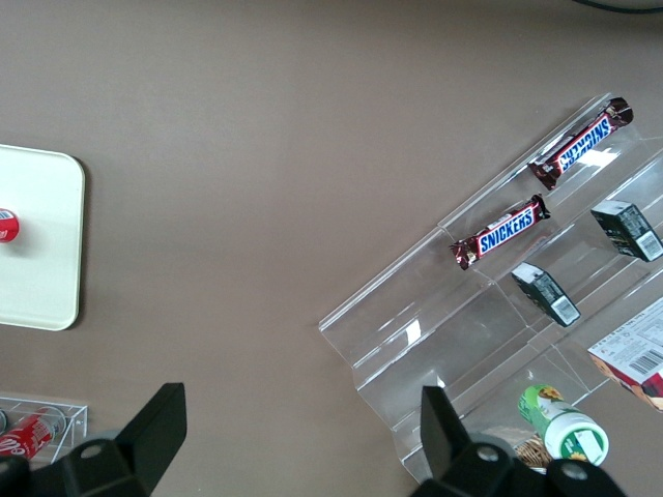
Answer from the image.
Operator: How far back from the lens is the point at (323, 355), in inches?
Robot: 24.0 in
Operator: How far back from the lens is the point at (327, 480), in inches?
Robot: 25.0 in
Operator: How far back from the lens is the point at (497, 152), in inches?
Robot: 22.4 in
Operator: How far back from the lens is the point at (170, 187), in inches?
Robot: 22.8 in
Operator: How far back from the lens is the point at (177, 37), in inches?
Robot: 21.7 in
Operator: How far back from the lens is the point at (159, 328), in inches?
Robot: 23.8 in
